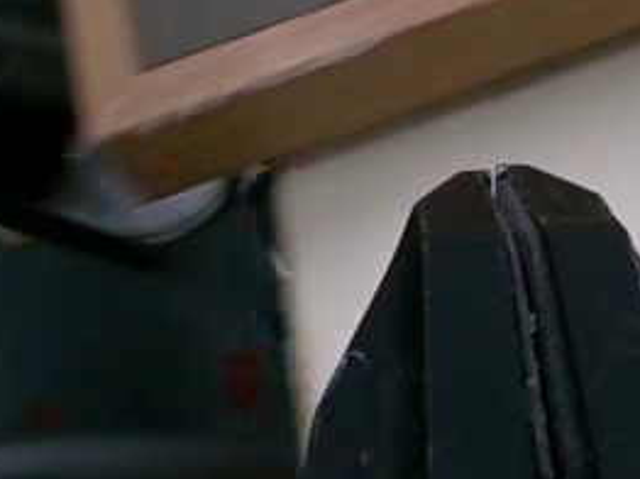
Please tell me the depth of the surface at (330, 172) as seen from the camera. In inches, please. 6.4 in
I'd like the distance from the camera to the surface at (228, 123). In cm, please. 15.8 cm
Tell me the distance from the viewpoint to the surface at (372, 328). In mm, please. 72 mm
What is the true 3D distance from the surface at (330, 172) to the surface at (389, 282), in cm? 8.7 cm
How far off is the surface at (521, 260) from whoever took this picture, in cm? 7.4 cm
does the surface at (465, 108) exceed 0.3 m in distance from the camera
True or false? false
